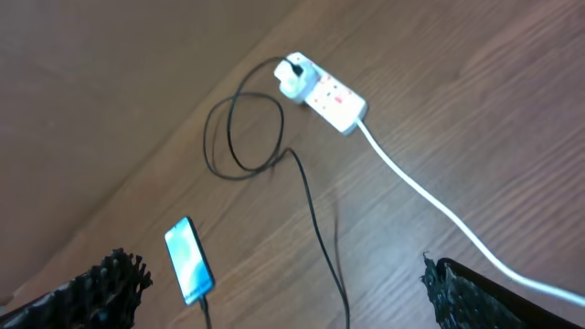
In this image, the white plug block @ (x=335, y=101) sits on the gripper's right.
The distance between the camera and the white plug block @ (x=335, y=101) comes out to 50.5 cm.
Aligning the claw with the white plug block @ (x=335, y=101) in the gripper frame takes 7.5 cm to the right and 4.3 cm down.
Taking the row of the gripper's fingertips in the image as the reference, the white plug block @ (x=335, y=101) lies above it.
